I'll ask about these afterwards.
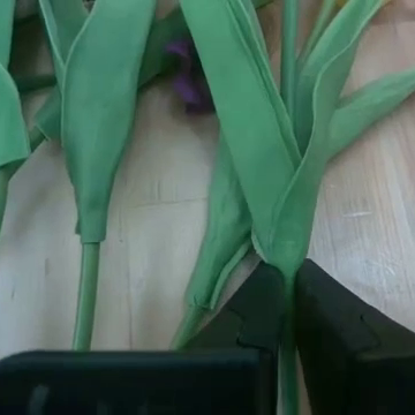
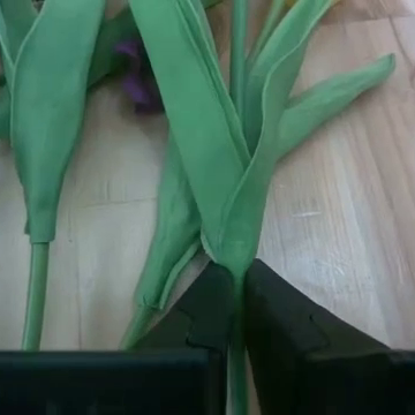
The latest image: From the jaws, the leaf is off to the left as seen in the photo.
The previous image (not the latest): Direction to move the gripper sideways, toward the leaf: left.
